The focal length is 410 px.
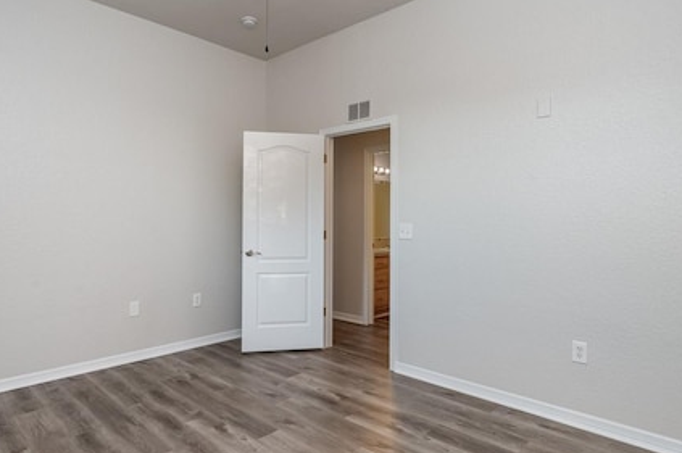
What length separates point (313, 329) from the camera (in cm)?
411

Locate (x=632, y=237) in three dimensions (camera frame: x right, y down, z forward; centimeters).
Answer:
(170, 7, 248)

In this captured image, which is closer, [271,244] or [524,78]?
[524,78]

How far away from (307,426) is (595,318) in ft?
6.21

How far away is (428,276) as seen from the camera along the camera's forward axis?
3.36m

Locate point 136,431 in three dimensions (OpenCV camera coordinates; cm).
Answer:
(-124, 123, 246)

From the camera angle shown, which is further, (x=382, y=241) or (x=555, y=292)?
(x=382, y=241)

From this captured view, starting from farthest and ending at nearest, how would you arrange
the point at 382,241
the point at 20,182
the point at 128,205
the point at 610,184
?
the point at 382,241 → the point at 128,205 → the point at 20,182 → the point at 610,184

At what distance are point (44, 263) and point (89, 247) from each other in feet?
1.12

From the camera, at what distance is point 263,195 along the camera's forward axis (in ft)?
13.3

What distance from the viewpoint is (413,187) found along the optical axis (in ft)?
11.3

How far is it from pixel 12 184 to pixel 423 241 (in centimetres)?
319

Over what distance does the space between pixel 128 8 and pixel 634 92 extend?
3.92 meters

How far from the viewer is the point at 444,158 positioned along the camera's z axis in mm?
3279

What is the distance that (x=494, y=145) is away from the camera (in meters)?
3.02

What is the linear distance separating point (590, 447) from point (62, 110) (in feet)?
14.4

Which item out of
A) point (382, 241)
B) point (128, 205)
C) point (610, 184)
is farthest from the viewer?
point (382, 241)

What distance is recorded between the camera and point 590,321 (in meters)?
2.62

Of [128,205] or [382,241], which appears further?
[382,241]

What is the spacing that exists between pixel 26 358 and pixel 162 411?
130 centimetres

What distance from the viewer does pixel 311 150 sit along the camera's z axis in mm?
4120

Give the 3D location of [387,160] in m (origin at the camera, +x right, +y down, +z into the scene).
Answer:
(0.69, -1.00, 6.27)

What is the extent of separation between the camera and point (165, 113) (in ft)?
12.9
